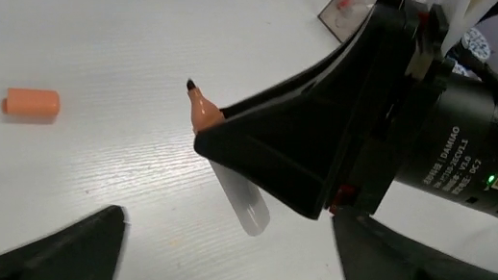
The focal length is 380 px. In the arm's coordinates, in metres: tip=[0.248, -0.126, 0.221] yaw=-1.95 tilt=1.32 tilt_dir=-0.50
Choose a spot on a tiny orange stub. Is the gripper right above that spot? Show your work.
Tiny orange stub: at (22, 102)
Where the gripper would land: (134, 277)
Error right in the image ~ -0.112 m
Error up in the image ~ 0.134 m
Image right, in the arm's axes = (cos(yaw), sin(yaw)) = (cos(-1.95), sin(-1.95)) = (-0.370, -0.929)
Image up, in the arm's axes = (-sin(yaw), cos(yaw)) = (0.929, -0.370)
Move = error right * image right + error up * image up = -0.112 * (-0.370, -0.929) + 0.134 * (0.929, -0.370) = (0.166, 0.054) m
Goal = tip + move = (0.248, -0.126) + (0.166, 0.054) = (0.414, -0.072) m
Distance to move = sqrt(0.166**2 + 0.054**2) = 0.175 m
Lined up (within 0.02 m)? 0.175 >= 0.02, so no
